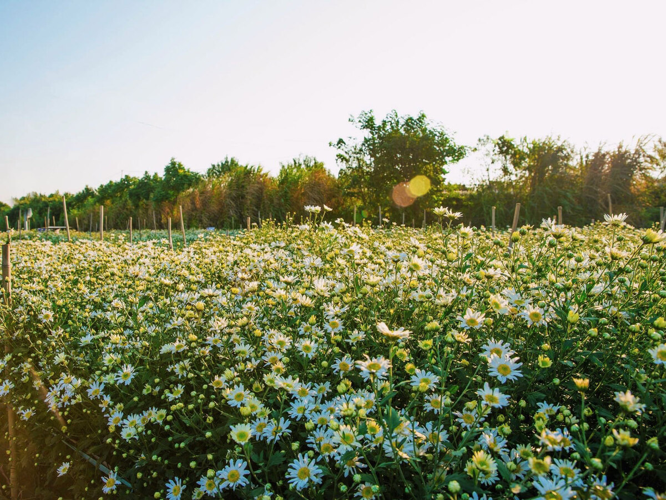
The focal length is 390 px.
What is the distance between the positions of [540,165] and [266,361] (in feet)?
62.2

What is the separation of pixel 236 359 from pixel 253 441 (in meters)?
0.49

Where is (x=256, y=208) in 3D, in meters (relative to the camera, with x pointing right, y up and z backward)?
(-3.89, 2.09, -19.78)

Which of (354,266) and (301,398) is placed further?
(354,266)

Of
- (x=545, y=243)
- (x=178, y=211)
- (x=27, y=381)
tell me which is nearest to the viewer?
(x=545, y=243)

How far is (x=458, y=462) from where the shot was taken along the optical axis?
3.73 ft

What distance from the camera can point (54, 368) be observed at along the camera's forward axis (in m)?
2.52

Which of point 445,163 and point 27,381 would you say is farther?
point 445,163

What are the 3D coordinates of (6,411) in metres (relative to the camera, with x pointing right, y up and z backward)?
(-2.37, -1.17, -2.83)

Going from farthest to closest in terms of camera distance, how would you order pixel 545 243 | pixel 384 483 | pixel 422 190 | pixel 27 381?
pixel 422 190
pixel 27 381
pixel 545 243
pixel 384 483

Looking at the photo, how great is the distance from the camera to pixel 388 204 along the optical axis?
17.0 metres

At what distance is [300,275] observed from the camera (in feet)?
8.83

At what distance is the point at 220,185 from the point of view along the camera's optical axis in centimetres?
2133

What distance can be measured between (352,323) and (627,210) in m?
18.6

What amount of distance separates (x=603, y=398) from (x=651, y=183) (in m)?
20.6

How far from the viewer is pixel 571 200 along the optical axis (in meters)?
16.3

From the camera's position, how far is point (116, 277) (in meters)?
2.92

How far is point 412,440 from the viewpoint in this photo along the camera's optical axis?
114cm

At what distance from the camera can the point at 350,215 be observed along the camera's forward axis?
57.8ft

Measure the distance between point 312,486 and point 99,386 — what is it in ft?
4.79

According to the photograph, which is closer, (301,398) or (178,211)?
(301,398)

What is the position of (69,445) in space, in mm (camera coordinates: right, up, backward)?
(-1453, -1077, -2152)

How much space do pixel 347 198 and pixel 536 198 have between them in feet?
26.8
